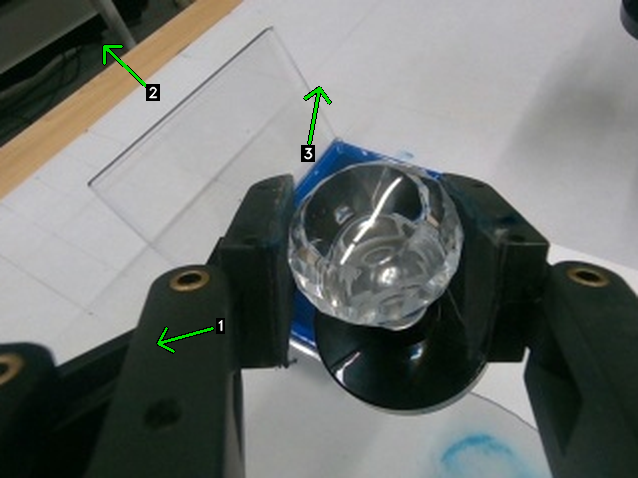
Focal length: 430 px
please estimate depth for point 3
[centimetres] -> 36.3
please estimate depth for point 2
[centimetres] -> 172.4
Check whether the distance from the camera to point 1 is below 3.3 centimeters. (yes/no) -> no
